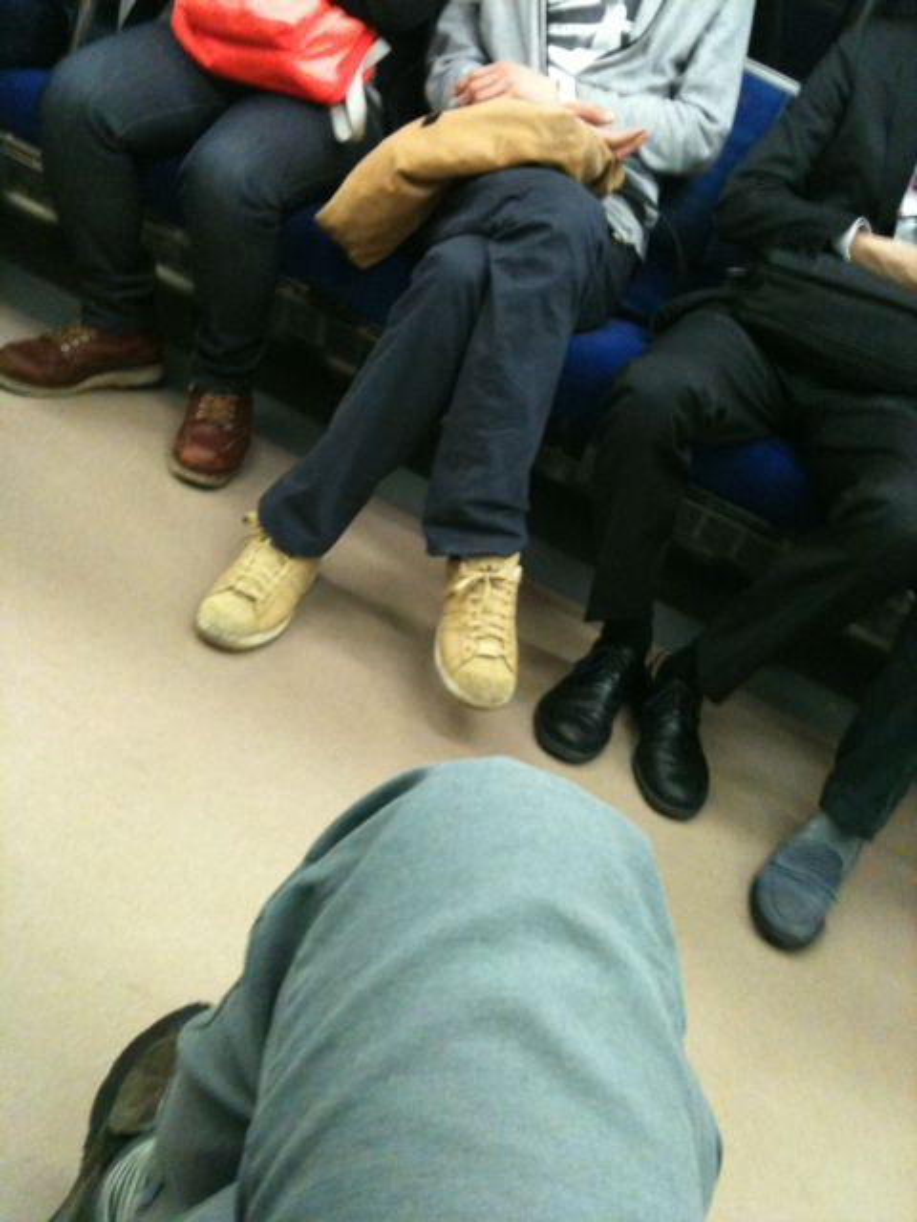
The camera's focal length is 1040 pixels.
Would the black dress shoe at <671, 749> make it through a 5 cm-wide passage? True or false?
False

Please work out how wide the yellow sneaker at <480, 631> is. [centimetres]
9 cm

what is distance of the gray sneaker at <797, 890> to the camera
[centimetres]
124 cm

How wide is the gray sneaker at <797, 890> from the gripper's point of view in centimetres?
9 cm

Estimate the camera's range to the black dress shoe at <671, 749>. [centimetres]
132 cm

